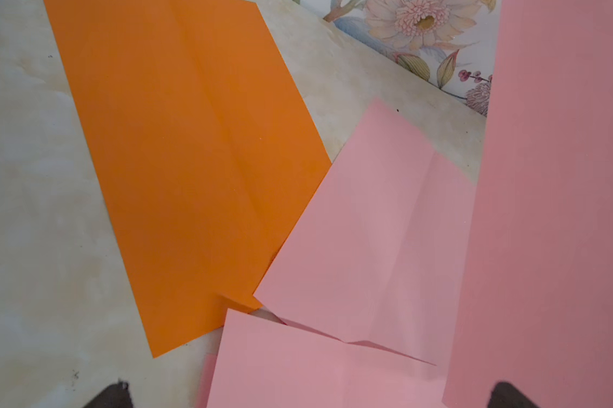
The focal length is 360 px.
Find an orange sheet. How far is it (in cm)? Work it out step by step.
Pixel: (206, 148)
Edge pixels: (96, 169), (304, 106)
Span in the image = sqrt((304 - 96)^2 + (169 - 106)^2) = 217 px
True span ≈ 20.3 cm
Depth = focal length * true span / span in the image = 360 * 20.3 / 217 = 33.7 cm
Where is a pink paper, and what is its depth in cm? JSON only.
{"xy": [365, 272], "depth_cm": 33.5}
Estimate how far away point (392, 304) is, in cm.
33.6
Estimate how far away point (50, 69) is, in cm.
27.2
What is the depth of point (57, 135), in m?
0.256
